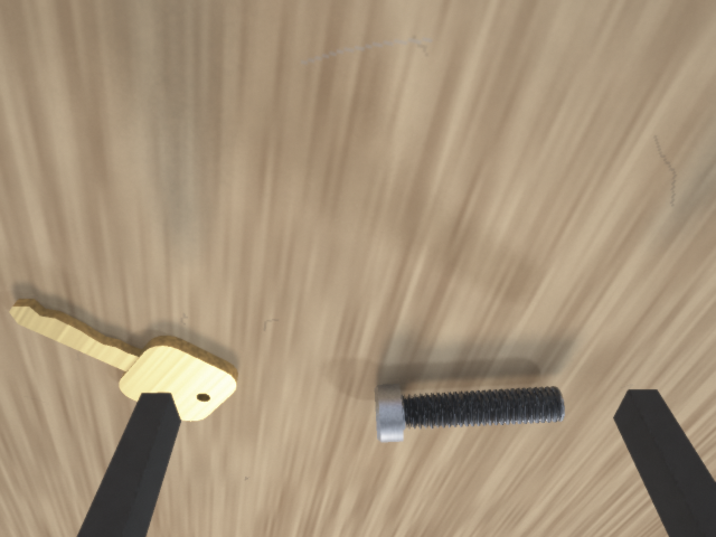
Question: Need to know: does aligning with the bolt at <463, 408> require a leftward move of the jaws? Return a boolean.
Answer: false

Question: I want to know how far the key at <145, 366> is from the camera. (in cm)
Answer: 13.4 centimeters

Question: Test item: indicate whether the key at <145, 366> is located left or right of the gripper.
Answer: left

Question: Is the surface at <680, 299> sitting left or right of the fingertips?
Answer: right

Question: how far ahead of the gripper tips is the bolt at <463, 408> along its axis
(in cm)
Answer: 1.3 centimeters

Question: How far ahead of the fingertips, along the approach axis, is the surface at <680, 299> (cm)?
Answer: 2.4 centimeters

Question: How much approach distance remains between the fingertips and the surface at <371, 414> (cm)?
Answer: 2.3 centimeters

Question: tool tip to the surface at <394, 425>, distance please
(in cm)
Answer: 2.2 centimeters

